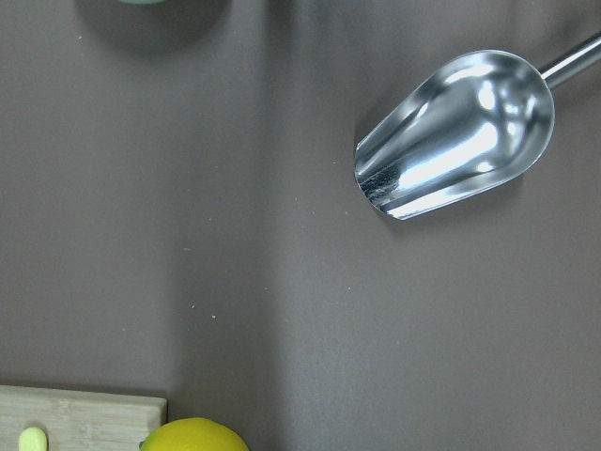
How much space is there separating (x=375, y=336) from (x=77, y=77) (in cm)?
33.7

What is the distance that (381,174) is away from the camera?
0.35 meters

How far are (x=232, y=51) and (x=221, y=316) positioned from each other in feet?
0.74

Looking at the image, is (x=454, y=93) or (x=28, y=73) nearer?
(x=454, y=93)

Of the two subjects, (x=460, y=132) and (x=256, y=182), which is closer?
(x=460, y=132)

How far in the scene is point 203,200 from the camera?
37.1 cm

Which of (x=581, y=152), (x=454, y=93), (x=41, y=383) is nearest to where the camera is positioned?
(x=454, y=93)

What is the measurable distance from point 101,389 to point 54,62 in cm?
28.7

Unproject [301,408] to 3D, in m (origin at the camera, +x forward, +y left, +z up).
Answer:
(0.375, 0.000, -0.159)

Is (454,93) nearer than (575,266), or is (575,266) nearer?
(454,93)

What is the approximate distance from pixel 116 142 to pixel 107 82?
51 mm

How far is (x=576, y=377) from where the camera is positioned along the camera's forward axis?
14.35 inches

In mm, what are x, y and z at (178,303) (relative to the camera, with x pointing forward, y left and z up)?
(376, 106, -68)

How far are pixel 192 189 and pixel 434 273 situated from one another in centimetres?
21.7

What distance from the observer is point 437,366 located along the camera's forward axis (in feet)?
1.21

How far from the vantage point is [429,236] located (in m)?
0.36

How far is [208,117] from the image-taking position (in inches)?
14.46

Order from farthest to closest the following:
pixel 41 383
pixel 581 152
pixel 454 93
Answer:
pixel 41 383 > pixel 581 152 > pixel 454 93

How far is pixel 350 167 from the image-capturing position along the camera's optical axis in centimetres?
36.4

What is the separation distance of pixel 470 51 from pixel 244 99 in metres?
0.19

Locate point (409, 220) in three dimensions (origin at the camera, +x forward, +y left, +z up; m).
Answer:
(0.364, -0.091, 0.003)

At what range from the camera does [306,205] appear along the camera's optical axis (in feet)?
1.21

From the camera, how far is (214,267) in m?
0.37
